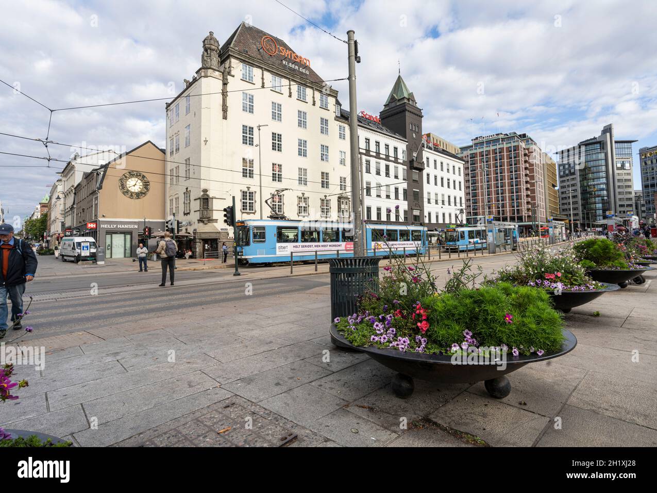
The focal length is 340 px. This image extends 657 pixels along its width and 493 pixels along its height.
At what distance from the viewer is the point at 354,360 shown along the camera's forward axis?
435 cm

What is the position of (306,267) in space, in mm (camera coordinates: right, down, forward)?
(-1357, 1322, 21321)

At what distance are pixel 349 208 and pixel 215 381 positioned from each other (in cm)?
4141

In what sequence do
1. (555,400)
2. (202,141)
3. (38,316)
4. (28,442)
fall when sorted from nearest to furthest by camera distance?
(28,442), (555,400), (38,316), (202,141)

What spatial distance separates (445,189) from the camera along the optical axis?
6165 centimetres

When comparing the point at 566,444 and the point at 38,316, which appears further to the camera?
the point at 38,316

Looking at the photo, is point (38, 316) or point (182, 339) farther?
point (38, 316)

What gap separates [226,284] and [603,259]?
38.7 feet

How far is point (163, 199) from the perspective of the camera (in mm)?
42567

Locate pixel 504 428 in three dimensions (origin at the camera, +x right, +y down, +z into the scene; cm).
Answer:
(138, 143, 270)

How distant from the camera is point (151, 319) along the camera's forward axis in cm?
689

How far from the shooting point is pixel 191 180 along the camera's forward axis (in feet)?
116

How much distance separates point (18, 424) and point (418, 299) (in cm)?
365

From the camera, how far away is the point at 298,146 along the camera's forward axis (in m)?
40.2

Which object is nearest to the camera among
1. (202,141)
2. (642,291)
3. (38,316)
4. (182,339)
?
(182,339)

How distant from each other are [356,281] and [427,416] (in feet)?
6.41

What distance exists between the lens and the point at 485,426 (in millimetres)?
2746

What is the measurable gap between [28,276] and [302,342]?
510 centimetres

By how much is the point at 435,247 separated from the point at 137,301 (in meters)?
44.3

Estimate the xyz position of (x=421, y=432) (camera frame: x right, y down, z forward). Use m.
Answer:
(0.72, 1.44, 2.67)

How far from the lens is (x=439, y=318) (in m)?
3.05

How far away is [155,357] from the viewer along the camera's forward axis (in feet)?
15.0

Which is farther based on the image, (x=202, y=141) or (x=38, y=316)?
(x=202, y=141)
